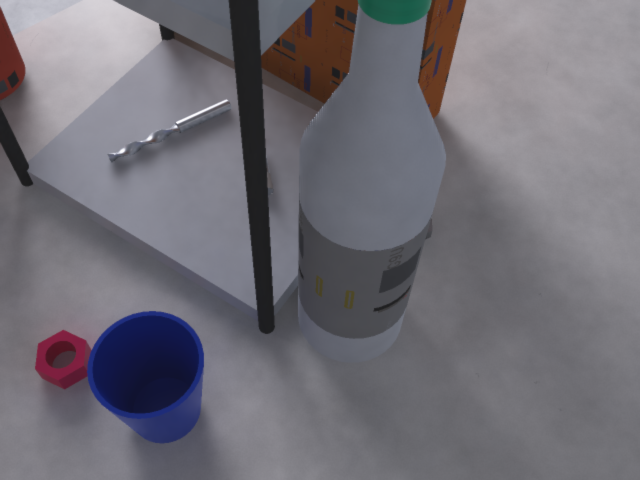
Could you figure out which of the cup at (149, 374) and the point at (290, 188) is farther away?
point at (290, 188)

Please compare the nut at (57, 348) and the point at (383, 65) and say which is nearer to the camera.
point at (383, 65)

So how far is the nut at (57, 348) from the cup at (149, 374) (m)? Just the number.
0.069

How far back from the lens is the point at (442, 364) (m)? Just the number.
0.523

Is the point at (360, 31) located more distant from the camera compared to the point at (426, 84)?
No.

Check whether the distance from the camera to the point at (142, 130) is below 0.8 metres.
Yes.

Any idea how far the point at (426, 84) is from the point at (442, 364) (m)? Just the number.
0.214

